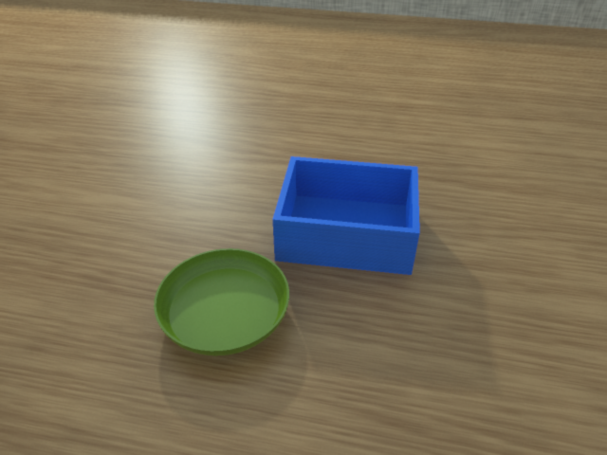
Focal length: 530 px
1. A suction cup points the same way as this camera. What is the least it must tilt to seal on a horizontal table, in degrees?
49
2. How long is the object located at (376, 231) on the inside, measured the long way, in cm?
8
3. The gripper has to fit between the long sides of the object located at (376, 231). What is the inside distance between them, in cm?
6
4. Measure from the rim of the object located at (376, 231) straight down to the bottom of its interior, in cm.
3
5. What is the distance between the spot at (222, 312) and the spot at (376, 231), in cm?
10
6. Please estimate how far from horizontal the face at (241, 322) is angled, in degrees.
0
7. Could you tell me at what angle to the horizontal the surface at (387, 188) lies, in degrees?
90
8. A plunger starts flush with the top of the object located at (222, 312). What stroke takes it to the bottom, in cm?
1
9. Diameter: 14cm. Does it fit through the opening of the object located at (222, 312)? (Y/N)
N
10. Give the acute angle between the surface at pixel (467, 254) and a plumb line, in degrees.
90
